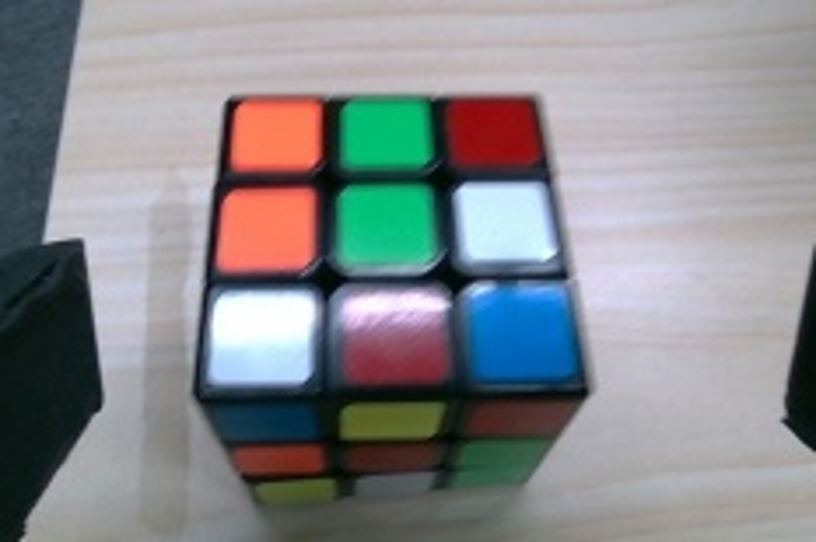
width of the colour puzzle cube at (393,365) (millimeters): 55
